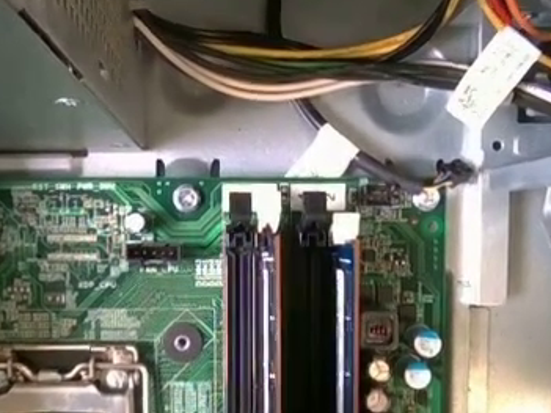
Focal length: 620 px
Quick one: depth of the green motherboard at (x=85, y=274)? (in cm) Roughly 18.1 cm.
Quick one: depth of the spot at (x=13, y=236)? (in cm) Roughly 18.0 cm.
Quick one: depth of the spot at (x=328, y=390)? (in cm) Roughly 16.6 cm.
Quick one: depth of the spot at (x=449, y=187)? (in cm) Roughly 19.4 cm.
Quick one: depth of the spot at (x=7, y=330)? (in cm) Roughly 17.8 cm.
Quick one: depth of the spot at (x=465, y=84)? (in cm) Roughly 16.8 cm.
